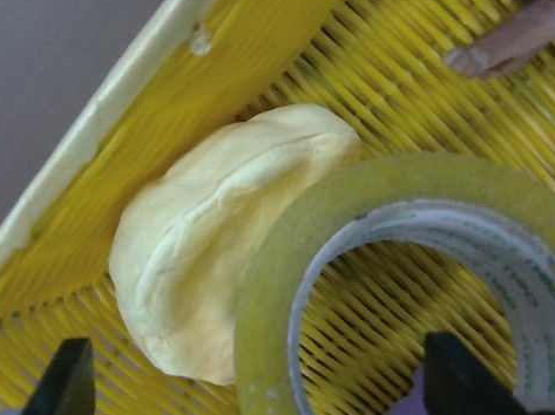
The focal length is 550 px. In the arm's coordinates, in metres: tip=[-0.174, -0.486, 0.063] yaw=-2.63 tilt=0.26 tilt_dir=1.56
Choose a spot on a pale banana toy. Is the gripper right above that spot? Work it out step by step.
Pale banana toy: at (212, 245)
Where the gripper would land: (255, 349)
Offset right in the picture: about -0.014 m
Offset up in the picture: about 0.026 m
Picture right, in the arm's axes = (cos(yaw), sin(yaw)) = (cos(-2.63), sin(-2.63)) = (-0.872, -0.490)
Picture up, in the arm's axes = (-sin(yaw), cos(yaw)) = (0.490, -0.872)
Move = offset right * picture right + offset up * picture up = -0.014 * (-0.872, -0.490) + 0.026 * (0.490, -0.872) = (0.025, -0.016) m
Goal = tip + move = (-0.174, -0.486) + (0.025, -0.016) = (-0.149, -0.502) m
Length of the move = sqrt(0.025^2 + (-0.016)^2) = 0.030 m
Lined up (within 0.02 m)? 0.030 >= 0.02, so no
